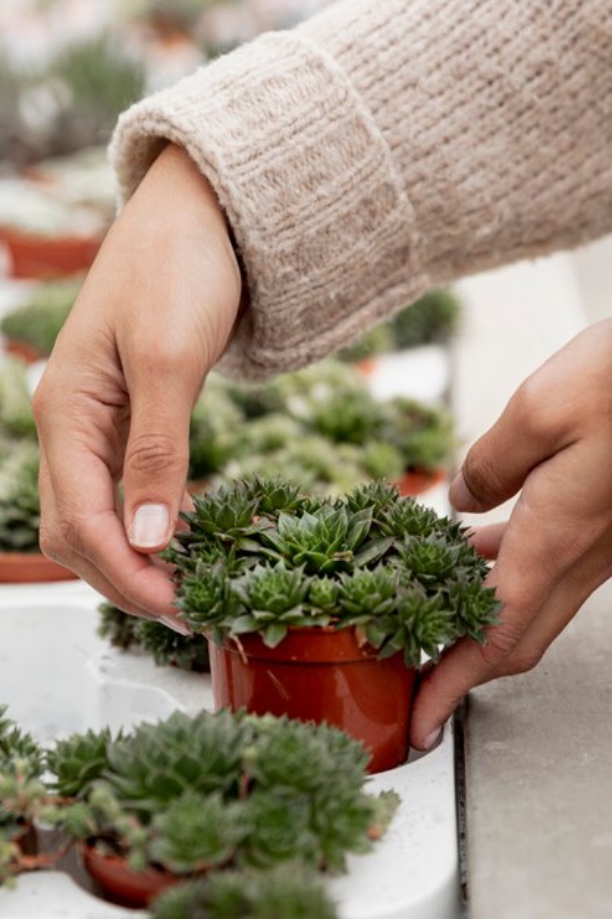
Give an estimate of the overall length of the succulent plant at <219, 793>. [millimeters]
Estimated 118 mm.
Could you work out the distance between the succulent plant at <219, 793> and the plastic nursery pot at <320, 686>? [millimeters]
Estimated: 121 mm.
